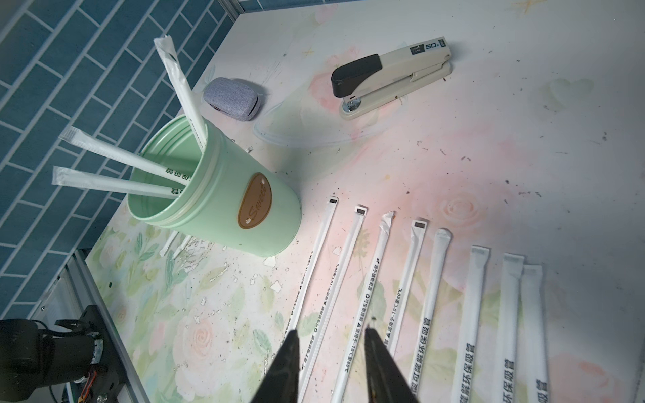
Question: how far do the fingers have to go forward to get to the stapler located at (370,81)
[mm] No need to be exact. Leave out the unit.
Answer: 270

Question: Give the straight-line distance between the brown oval label and the tool tip. [mm] No need to be exact. Leave out the unit.
Answer: 170

Question: Determine whether the stapler is positioned to the right of the gripper in the frame. Write 1 for yes and 0 for no.
Answer: 1

Question: Which one, up or down in the camera frame, makes the tool point straight at the stapler?
Answer: up

